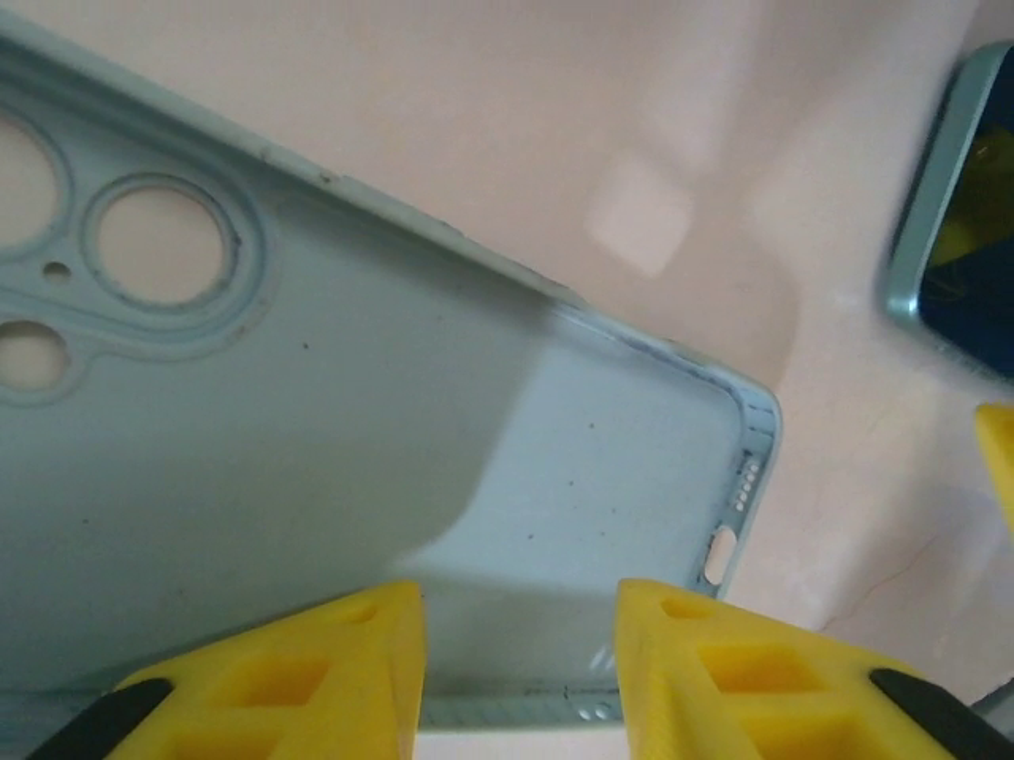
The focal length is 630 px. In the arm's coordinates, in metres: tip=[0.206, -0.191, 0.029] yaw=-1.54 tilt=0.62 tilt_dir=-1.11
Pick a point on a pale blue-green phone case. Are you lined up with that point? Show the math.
Pale blue-green phone case: pixel (365, 412)
Where the gripper would land, going straight down: (479, 577)
Gap right in the picture ≈ -0.018 m
Gap up in the picture ≈ 0.032 m
Picture right, in the arm's axes = (cos(yaw), sin(yaw)) = (cos(-1.54), sin(-1.54)) = (0.031, -1.000)
Picture up, in the arm's axes = (-sin(yaw), cos(yaw)) = (1.000, 0.031)
Move = gap right * picture right + gap up * picture up = -0.018 * (0.031, -1.000) + 0.032 * (1.000, 0.031) = (0.031, 0.019) m
New position = tip + move = (0.206, -0.191) + (0.031, 0.019) = (0.237, -0.172) m
Distance to move = sqrt(0.031^2 + 0.019^2) = 0.036 m
Lined up (within 0.02 m)? 0.036 >= 0.02, so no
